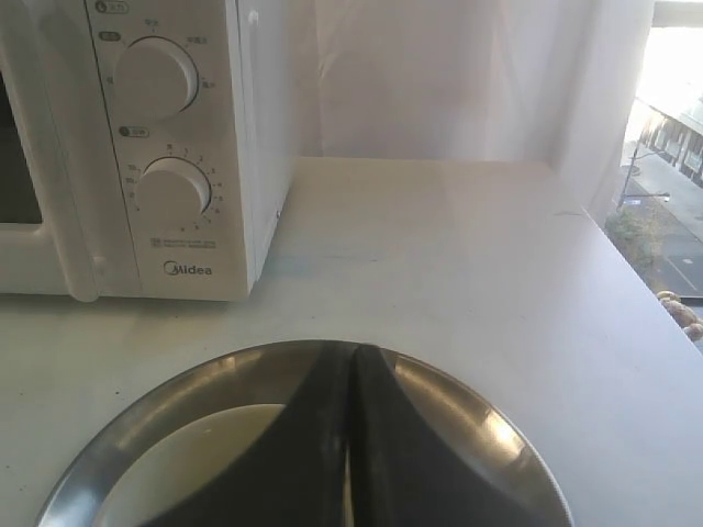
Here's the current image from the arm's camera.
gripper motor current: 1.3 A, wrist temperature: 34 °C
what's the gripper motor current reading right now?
the gripper motor current is 1.3 A.
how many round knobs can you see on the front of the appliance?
there are two knobs.
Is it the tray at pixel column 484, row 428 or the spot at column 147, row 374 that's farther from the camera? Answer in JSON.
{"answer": "spot at column 147, row 374"}
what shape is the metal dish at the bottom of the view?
it's round.
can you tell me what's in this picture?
a white midea microwave sits on a pale tabletop behind a shiny round metal dish, with the dark gripper in front and a bit of street visible off to the right.
